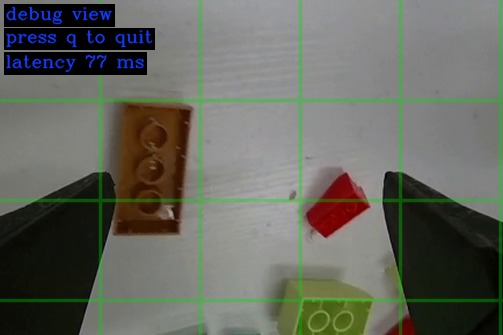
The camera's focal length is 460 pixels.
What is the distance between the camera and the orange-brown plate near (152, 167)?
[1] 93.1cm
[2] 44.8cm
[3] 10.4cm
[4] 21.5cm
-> 4
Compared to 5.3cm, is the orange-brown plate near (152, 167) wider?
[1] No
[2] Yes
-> 1
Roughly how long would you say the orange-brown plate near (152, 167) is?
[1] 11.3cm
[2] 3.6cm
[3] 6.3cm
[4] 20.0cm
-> 3
